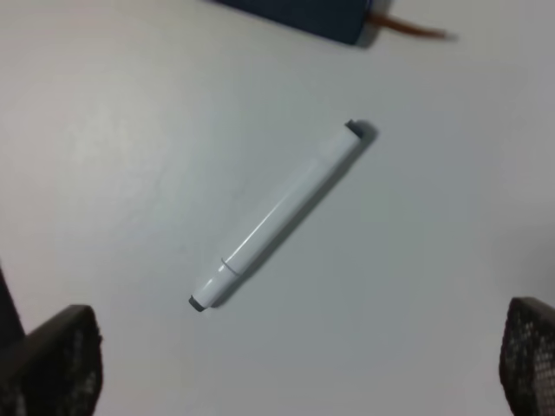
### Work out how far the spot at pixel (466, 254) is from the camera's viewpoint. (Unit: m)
I'd estimate 0.307 m.

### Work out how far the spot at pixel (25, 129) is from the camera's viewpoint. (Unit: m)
I'd estimate 0.366 m.

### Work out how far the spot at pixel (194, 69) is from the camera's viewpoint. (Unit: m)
I'd estimate 0.338 m.

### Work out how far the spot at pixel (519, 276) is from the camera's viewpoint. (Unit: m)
I'd estimate 0.302 m.

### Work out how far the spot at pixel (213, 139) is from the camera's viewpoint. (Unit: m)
I'd estimate 0.338 m.

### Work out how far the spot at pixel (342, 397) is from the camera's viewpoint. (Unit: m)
I'd estimate 0.329 m.

